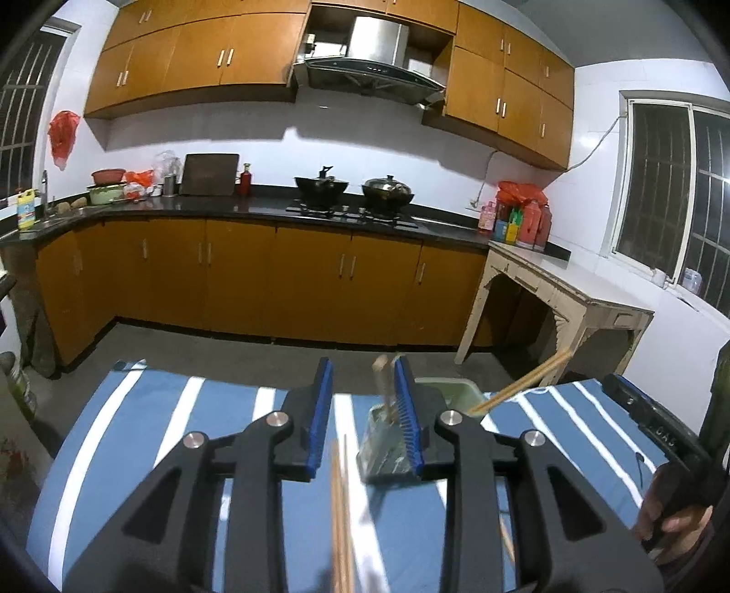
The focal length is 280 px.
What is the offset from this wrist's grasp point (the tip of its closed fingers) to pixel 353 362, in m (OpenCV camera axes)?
(-0.062, 0.345, 1.485)

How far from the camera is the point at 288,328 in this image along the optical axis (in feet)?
5.186

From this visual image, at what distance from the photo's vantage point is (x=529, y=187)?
183.4 centimetres

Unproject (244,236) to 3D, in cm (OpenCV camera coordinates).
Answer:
(-60.5, -31.1, 130.4)

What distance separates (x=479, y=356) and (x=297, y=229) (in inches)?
58.24

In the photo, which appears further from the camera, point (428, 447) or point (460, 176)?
point (460, 176)

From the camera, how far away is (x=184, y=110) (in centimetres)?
136.5

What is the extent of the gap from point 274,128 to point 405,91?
0.891 meters

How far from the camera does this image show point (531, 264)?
3.678 ft

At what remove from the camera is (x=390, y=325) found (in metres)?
1.670

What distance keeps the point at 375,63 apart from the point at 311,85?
21.61 inches

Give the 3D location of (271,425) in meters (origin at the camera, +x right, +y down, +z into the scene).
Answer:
(-0.028, 0.038, 0.074)

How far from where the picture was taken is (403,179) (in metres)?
1.847

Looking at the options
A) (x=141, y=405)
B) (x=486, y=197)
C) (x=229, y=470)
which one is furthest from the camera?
(x=486, y=197)

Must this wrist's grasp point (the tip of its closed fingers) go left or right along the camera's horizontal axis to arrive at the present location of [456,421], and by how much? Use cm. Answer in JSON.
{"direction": "right", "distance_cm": 2.8}

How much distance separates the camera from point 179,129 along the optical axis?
142.0 centimetres

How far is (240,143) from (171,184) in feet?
1.867

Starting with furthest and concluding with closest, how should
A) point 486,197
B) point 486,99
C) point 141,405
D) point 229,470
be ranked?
point 486,197 > point 486,99 > point 141,405 > point 229,470

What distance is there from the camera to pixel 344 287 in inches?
59.57

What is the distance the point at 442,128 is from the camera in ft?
5.561

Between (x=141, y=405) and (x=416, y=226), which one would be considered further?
(x=416, y=226)

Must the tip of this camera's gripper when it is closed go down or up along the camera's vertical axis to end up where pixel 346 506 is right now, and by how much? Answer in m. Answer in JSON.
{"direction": "down", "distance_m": 0.230}

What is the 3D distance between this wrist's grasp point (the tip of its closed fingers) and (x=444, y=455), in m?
0.068

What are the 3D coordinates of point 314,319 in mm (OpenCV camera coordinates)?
(-284, 124, 1577)

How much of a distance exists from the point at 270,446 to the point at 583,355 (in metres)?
2.073

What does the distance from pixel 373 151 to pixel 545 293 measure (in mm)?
1416
